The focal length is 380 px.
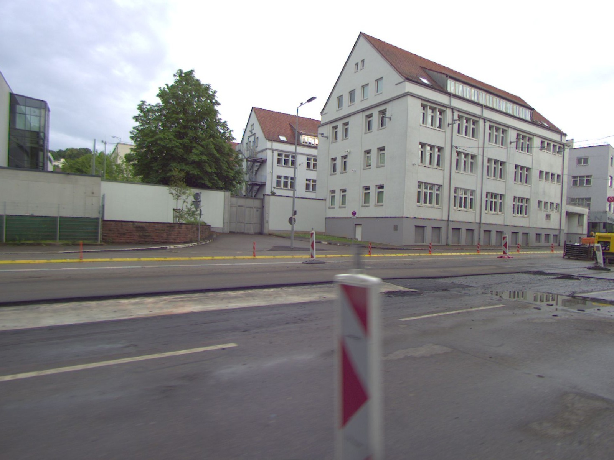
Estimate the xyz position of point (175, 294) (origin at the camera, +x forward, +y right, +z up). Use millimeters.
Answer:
(7842, -2759, -1310)

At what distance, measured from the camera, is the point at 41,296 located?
687 cm

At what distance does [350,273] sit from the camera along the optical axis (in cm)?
1128

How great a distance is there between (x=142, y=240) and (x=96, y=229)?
3067mm

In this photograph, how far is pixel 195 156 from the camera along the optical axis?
120 feet

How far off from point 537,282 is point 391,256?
7.35m

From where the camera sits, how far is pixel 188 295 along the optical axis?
7.79 metres

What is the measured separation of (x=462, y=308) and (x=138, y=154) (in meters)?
38.9

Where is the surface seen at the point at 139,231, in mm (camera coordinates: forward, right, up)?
(24940, -11210, -118)

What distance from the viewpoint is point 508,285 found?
420 inches

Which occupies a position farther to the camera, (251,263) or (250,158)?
(250,158)

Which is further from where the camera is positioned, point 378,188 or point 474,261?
point 378,188

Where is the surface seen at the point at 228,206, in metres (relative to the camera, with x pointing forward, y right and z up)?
(40.96, -8.54, 2.49)

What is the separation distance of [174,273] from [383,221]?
30.6 meters

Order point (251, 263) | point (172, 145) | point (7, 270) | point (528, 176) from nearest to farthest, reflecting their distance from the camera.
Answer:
1. point (7, 270)
2. point (251, 263)
3. point (172, 145)
4. point (528, 176)

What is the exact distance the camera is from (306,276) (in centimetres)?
1052

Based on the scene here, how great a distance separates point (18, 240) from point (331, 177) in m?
32.1

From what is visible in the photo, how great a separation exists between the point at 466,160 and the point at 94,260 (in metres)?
38.8

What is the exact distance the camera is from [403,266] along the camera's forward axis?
1423 cm

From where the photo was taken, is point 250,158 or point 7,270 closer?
point 7,270

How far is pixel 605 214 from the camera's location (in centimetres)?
6858

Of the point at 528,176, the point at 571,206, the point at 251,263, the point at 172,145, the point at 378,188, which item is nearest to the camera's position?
the point at 251,263

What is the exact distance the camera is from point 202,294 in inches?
320
